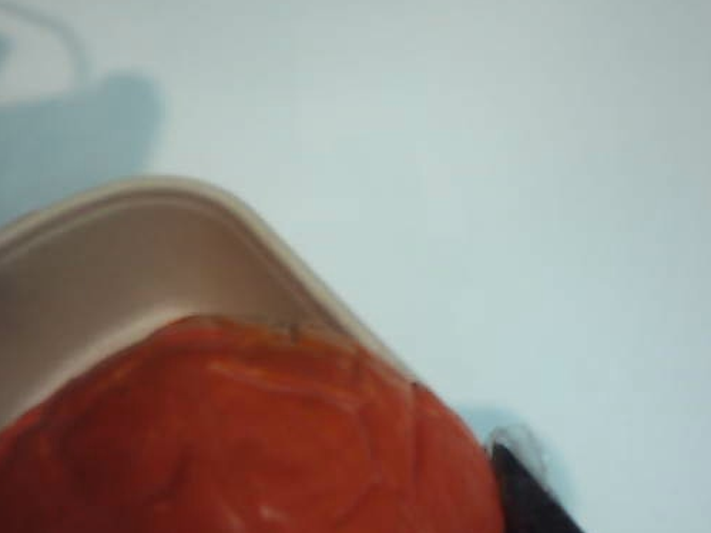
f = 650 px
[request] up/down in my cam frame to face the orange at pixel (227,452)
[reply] up
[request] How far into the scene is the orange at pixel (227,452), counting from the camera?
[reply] around 6.7 cm
